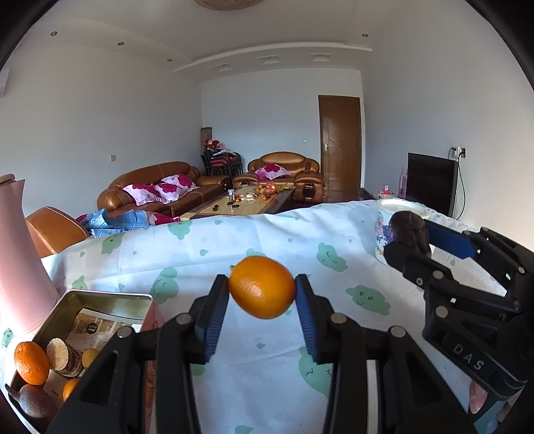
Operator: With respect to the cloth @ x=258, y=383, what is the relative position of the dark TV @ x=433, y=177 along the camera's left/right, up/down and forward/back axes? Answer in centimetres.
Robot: right 134.2, up 53.6 and forward 99.3
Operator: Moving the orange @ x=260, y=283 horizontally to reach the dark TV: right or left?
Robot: right
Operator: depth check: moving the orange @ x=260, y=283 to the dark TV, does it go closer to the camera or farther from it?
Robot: farther
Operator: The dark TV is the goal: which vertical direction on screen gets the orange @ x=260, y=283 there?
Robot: up
